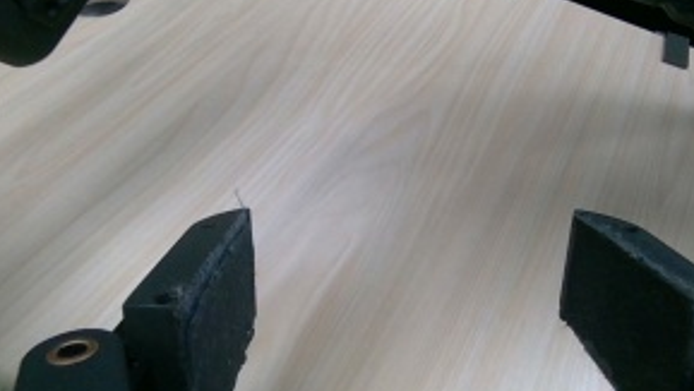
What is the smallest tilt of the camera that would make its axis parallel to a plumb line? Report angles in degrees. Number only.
37
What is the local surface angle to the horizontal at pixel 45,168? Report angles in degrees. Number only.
0
